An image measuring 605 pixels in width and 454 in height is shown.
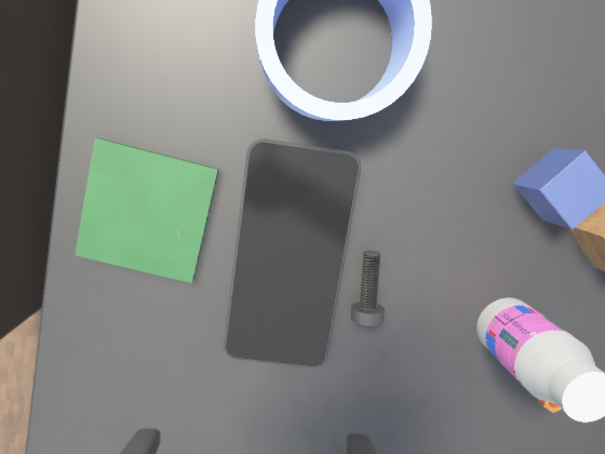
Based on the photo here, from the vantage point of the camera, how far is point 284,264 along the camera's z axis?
1.042ft

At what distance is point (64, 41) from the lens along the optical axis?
99.9 cm

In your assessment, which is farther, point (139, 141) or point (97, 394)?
point (97, 394)

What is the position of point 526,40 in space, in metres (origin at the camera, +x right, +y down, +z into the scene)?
(0.143, -0.119, 0.305)

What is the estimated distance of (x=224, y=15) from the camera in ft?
0.953

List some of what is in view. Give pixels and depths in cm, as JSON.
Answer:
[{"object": "bottle", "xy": [547, 359], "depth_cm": 27.1}, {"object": "tile", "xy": [145, 210], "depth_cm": 30.5}, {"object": "bolt", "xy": [367, 293], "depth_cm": 31.7}, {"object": "block", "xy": [565, 187], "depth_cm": 29.1}, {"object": "phone", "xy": [290, 252], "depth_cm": 31.6}]

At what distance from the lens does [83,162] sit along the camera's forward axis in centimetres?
30.4

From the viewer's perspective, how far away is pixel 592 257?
331mm

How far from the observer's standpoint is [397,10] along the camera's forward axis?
0.907ft

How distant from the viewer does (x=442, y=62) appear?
0.999 ft

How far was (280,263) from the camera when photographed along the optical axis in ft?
1.041

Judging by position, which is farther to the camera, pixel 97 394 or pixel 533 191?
pixel 97 394

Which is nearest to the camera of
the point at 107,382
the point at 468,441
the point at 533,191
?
the point at 533,191

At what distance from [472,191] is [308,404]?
19.6cm

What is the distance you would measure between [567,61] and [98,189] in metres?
0.315

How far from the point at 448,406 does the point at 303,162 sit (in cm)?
21.8

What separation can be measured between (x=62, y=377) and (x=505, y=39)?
383mm

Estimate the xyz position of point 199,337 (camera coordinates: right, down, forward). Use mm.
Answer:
(-75, 80, 334)
